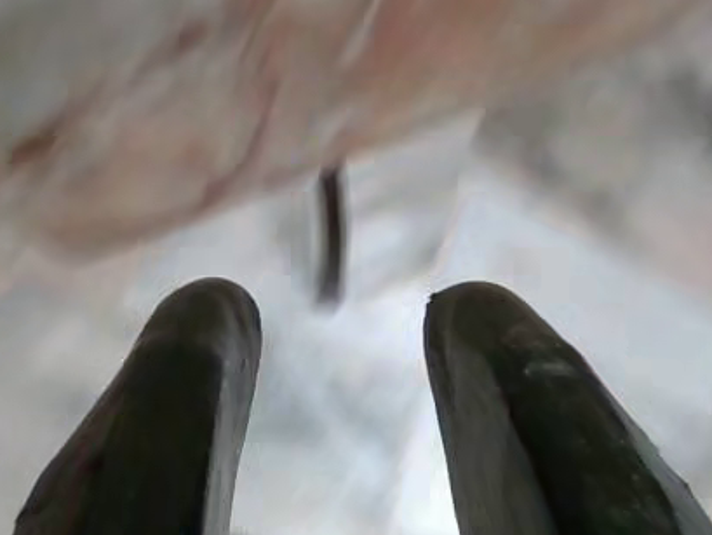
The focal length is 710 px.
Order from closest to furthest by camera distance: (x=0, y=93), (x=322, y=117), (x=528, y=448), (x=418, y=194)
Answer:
1. (x=528, y=448)
2. (x=0, y=93)
3. (x=322, y=117)
4. (x=418, y=194)

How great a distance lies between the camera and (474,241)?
760 mm

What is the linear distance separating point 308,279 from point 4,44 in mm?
499

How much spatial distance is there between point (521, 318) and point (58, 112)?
0.835ft

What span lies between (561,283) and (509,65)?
37.9cm

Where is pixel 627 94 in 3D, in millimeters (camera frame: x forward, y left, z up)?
(871, -323, 207)

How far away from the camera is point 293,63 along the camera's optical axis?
33.1 centimetres

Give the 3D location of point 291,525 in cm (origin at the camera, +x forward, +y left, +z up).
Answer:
(65.9, 6.2, -24.4)

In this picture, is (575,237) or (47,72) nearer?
(47,72)

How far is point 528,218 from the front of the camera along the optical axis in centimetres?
78.8

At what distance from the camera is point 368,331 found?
71.3cm

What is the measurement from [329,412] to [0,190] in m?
0.435

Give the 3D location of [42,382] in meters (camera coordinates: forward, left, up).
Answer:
(0.659, 0.307, -0.113)

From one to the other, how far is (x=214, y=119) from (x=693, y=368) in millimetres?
631

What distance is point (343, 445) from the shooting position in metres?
0.684

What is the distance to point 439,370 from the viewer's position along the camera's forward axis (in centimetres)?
9.9

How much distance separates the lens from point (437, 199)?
2.505ft

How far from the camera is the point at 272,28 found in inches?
11.71

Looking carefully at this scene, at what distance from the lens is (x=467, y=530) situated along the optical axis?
0.274ft

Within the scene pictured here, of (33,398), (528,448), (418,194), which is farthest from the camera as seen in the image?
(418,194)

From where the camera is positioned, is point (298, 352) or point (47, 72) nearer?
point (47, 72)

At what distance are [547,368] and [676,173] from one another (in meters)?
0.870

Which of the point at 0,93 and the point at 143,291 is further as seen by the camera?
the point at 143,291
